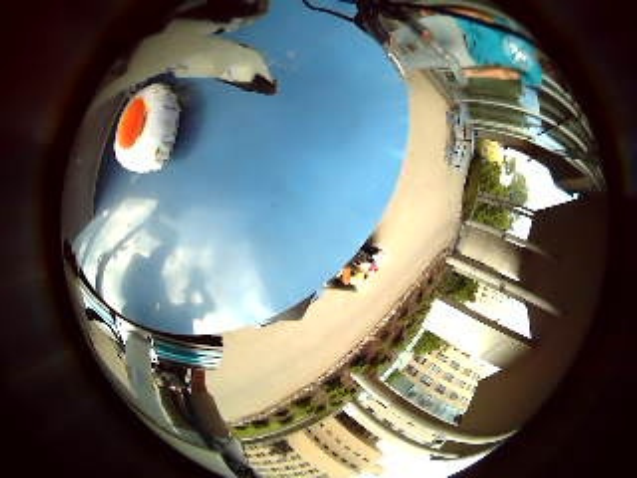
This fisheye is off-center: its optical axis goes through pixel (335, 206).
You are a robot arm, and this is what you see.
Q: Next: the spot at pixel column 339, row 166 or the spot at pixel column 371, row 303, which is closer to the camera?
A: spot at pixel column 339, row 166
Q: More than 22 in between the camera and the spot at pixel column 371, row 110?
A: no
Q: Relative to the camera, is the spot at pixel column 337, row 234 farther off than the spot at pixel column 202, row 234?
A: yes
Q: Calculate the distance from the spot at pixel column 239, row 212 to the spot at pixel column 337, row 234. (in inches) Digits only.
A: 9.0
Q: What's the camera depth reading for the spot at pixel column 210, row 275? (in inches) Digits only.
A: 8.2
